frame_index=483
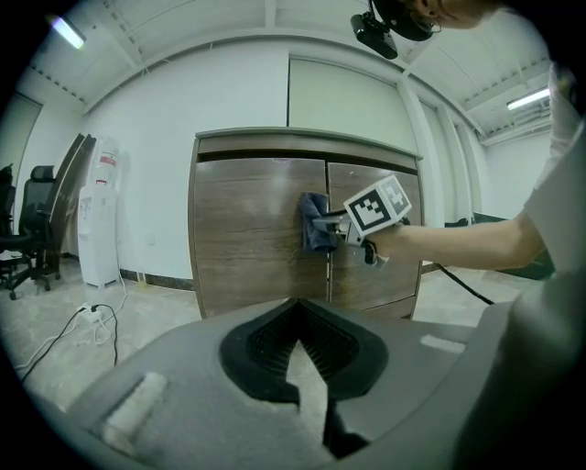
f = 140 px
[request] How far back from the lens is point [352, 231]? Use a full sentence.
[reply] The estimated depth of point [352, 231] from the camera is 22.7 centimeters.
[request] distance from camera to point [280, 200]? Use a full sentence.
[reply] The depth of point [280, 200] is 33.8 centimeters.
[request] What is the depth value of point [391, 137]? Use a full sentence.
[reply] In camera coordinates, point [391, 137] has a depth of 109.1 centimeters.
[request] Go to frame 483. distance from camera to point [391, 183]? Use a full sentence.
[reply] The scene depth at point [391, 183] is 18.0 centimeters.
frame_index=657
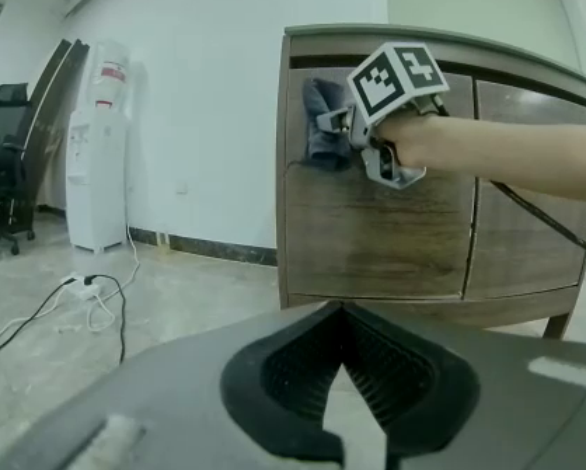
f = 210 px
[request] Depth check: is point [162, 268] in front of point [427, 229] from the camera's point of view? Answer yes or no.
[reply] no
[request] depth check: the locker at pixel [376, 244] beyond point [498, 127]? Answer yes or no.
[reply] yes
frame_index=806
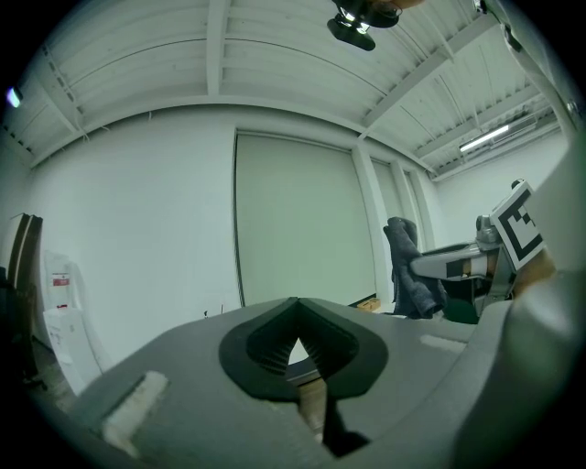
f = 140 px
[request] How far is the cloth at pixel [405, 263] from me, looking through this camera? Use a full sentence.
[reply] The distance from the camera to the cloth at pixel [405, 263] is 17.0 centimeters.
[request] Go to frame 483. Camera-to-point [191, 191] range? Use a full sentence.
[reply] Point [191, 191] has a depth from the camera of 30.7 centimeters.
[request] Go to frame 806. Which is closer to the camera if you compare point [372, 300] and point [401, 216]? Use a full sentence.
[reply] Of point [372, 300] and point [401, 216], nearest the camera position is point [372, 300].
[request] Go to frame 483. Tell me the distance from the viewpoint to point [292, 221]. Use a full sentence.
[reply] The scene depth at point [292, 221] is 34.4 centimeters.
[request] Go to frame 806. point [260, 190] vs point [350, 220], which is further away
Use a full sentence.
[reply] As for point [260, 190] and point [350, 220], the farther away is point [350, 220].
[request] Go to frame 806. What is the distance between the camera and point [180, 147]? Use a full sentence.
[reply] From the lens, point [180, 147] is about 82.1 centimeters away.
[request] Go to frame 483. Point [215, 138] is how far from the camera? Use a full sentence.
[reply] Point [215, 138] lies at roughly 30.7 centimeters from the camera.
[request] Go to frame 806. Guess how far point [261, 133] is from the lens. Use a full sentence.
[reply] The camera sees point [261, 133] at a depth of 123.5 centimeters.
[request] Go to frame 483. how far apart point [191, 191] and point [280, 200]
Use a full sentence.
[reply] The straight-line distance between point [191, 191] and point [280, 200] is 23.9 centimeters.
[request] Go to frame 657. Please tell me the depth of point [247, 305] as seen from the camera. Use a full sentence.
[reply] Point [247, 305] has a depth from the camera of 73.3 centimeters.
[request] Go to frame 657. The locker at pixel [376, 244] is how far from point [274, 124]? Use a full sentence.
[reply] As the crow flies, point [274, 124] to the locker at pixel [376, 244] is 75.3 centimeters.
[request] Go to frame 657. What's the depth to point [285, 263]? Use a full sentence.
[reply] From where the picture was taken, point [285, 263] is about 41.8 centimeters away.
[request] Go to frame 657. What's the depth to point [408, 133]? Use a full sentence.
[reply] Measured from the camera, point [408, 133] is 19.3 centimeters away.
